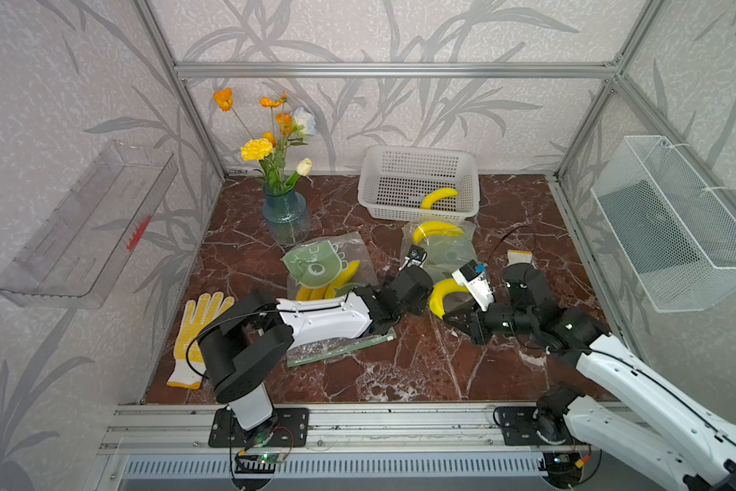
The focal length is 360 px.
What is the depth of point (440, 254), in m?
1.008
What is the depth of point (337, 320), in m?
0.550
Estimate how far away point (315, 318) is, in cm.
51.9
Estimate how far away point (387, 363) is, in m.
0.838
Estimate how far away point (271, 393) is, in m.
0.800
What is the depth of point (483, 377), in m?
0.822
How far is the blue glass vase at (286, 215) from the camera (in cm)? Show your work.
Real size ≈ 12.1 cm
Opposite edges: (263, 215), (308, 215)
Size in pixels = 308 - 263 = 45 px
Distance from the camera = focal length × real size / size in pixels = 360 × 12.1 / 45 = 96.8 cm
